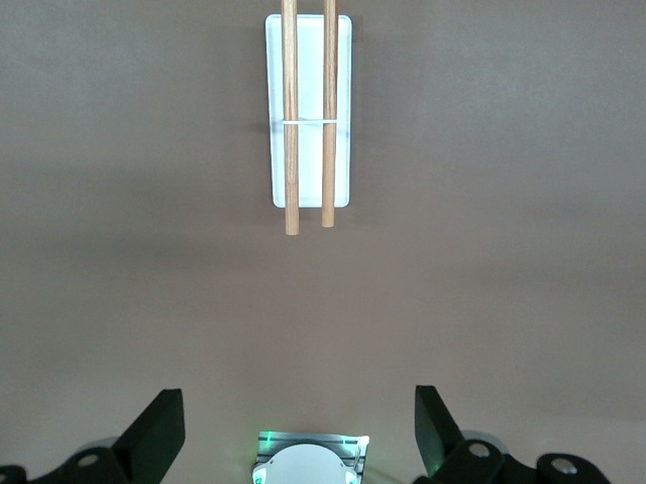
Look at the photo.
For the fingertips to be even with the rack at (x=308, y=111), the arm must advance 31 cm.
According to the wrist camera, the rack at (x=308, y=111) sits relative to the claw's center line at 19 cm up.
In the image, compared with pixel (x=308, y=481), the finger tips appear higher.
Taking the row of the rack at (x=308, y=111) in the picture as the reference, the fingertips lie below it.
